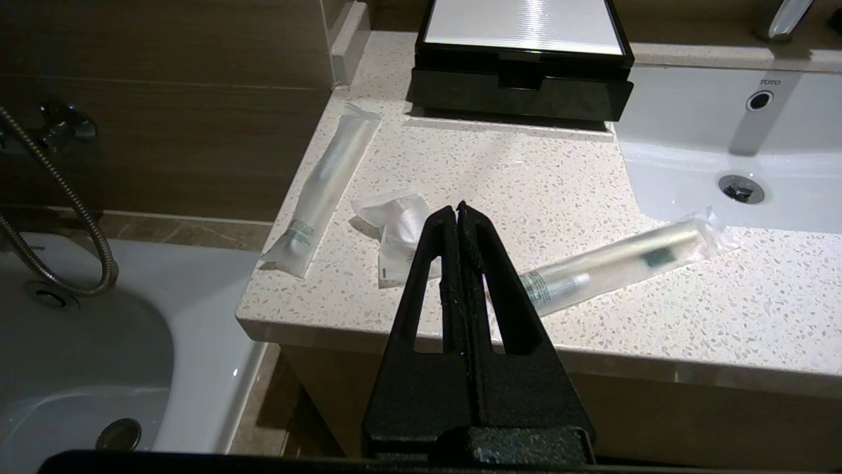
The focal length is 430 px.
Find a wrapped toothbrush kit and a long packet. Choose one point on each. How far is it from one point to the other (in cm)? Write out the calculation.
Wrapped toothbrush kit: pixel (618, 263), depth ≈ 32.6 cm
Long packet: pixel (322, 188), depth ≈ 37.2 cm
Gap in the image plane ≈ 24.5 cm
Depth gap = 37.2 - 32.6 = 4.6 cm
Straight-line distance = √(gap in the image plane² + depth gap²) = √(24.5² + 4.6²) = 24.9 cm
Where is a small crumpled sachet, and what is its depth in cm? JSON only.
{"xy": [395, 230], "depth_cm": 33.7}
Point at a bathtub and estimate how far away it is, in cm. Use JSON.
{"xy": [79, 368], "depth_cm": 81.6}
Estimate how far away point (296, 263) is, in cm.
33.1
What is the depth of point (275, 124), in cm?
55.0
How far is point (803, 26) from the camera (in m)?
0.58
